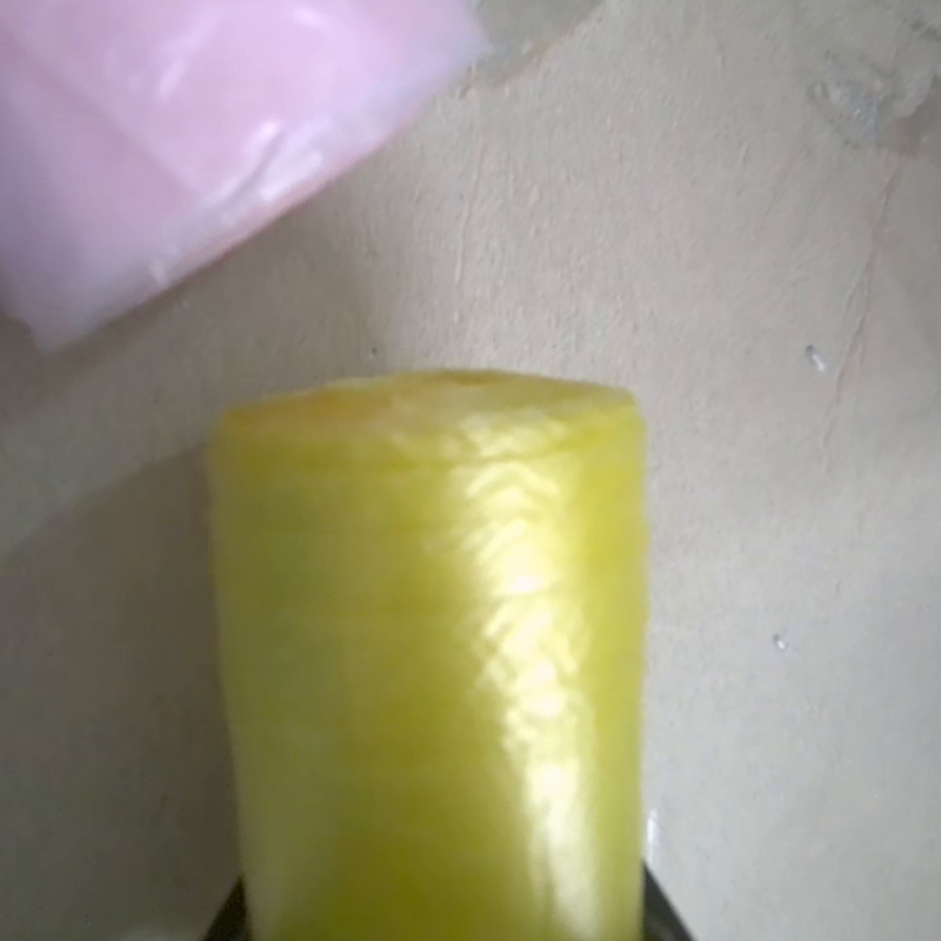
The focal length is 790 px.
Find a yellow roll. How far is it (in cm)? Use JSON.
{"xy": [412, 796], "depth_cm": 6.1}
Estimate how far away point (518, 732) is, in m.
0.062
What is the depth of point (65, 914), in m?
0.093
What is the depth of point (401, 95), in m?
0.063
